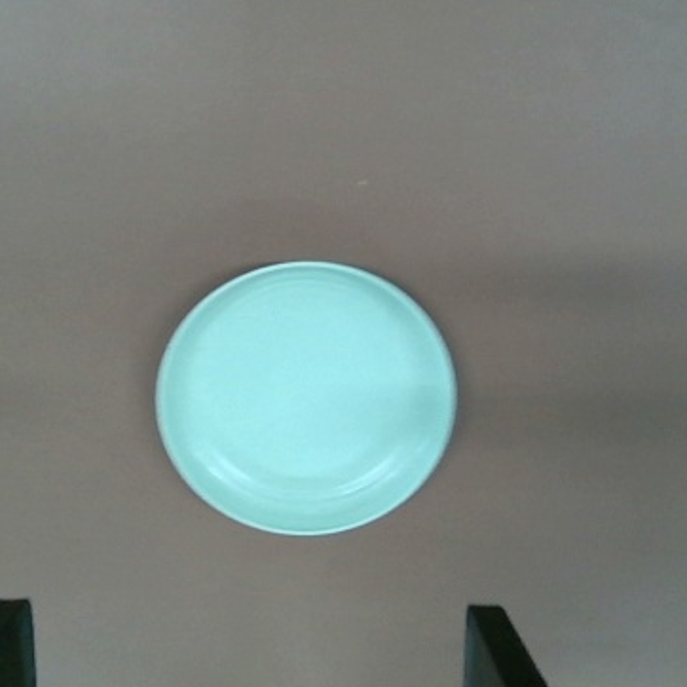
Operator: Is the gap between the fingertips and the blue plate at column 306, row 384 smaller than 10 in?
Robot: no
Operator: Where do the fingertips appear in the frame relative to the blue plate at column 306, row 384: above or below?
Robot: below
